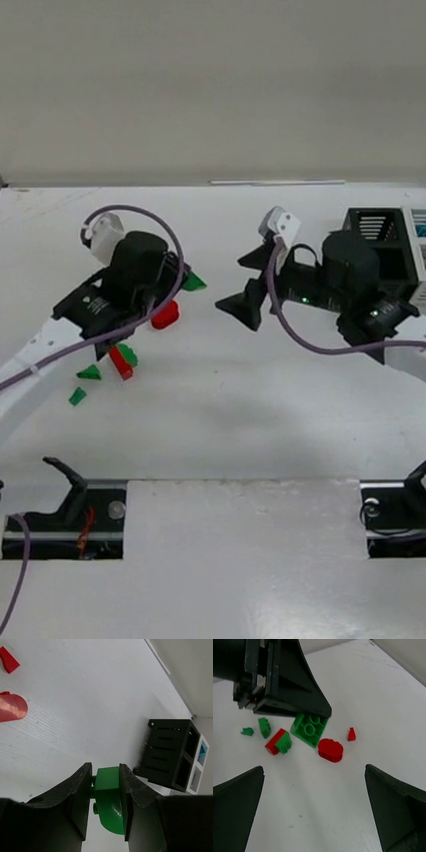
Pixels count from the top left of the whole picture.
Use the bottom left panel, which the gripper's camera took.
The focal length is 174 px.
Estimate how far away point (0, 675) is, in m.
0.268
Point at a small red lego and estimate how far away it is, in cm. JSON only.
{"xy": [7, 659], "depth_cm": 26.0}
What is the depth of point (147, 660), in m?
0.522
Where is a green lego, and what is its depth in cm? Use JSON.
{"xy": [109, 794], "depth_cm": 12.9}
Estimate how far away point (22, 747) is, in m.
0.303
